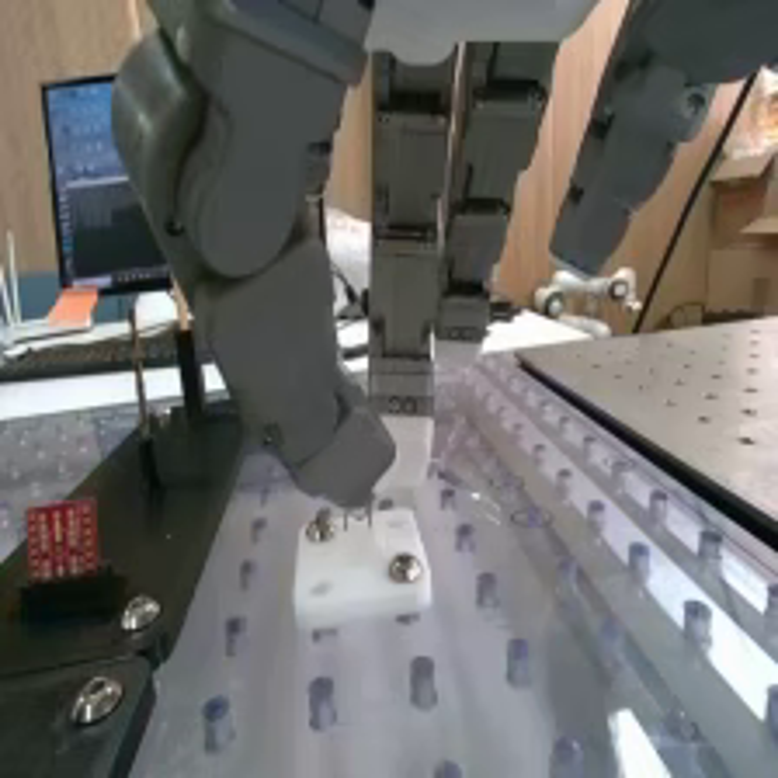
The breadth of the red board is about 1.9 cm.
The estimated depth of the small white block from the camera is 13.2 cm.
The estimated depth of the red board from the camera is 14.0 cm.
